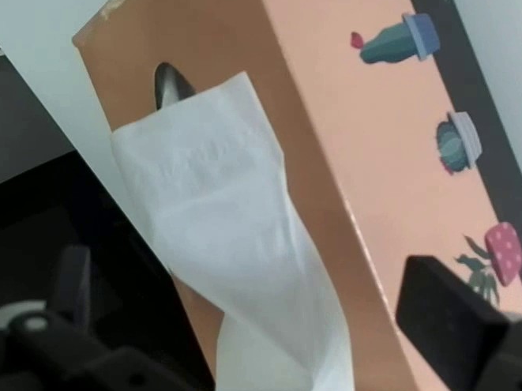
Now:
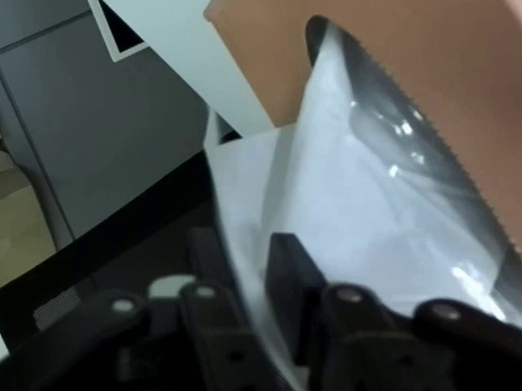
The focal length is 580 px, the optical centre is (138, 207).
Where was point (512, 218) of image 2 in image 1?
hidden
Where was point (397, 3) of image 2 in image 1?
[226, 68]
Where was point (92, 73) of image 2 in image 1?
out of view
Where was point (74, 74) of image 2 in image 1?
out of view
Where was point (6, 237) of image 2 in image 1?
out of view
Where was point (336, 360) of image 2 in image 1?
on the gripper
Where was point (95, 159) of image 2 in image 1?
out of view
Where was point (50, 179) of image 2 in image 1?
out of view
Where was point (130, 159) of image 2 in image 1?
out of view
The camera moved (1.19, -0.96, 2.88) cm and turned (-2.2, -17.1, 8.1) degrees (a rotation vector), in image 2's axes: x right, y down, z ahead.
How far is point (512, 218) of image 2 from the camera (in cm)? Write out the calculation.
In image 1: hidden, so can't triangulate
Depth ≈ 16.3 cm
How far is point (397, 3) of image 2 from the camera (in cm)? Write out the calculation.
In image 1: (226, 68)
Lens distortion: small
Corrected for the turn = (226, 68) rotated by (2.2, 17.1, -8.1) degrees = (393, 5)
Parallax in x = 393 - 397 = -4 px, too small to triangulate
Depth ≈ 16.1 cm
